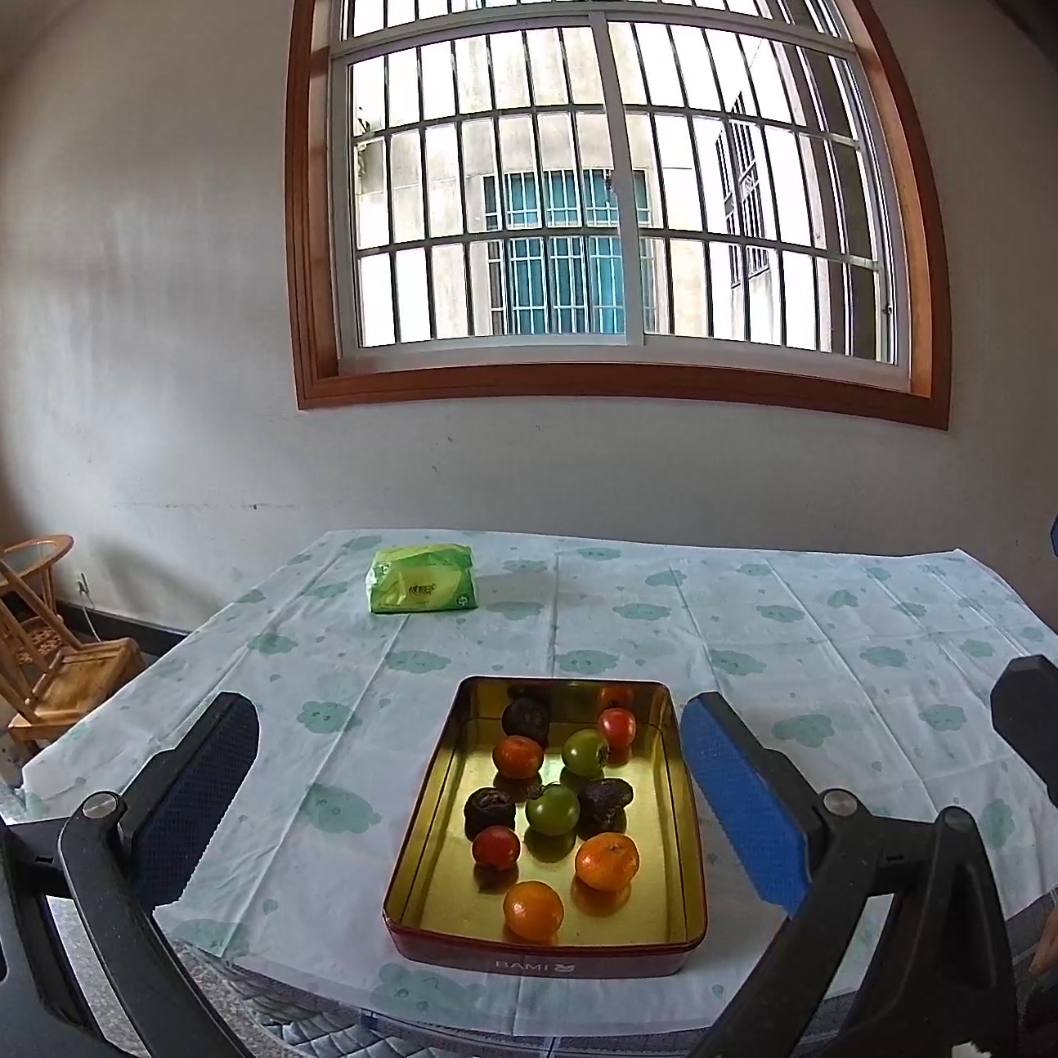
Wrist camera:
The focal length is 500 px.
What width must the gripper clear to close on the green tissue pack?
8.2 centimeters

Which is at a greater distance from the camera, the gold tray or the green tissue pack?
the green tissue pack

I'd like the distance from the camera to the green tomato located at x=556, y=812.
29.9 centimeters

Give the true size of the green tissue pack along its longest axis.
13.2 centimeters

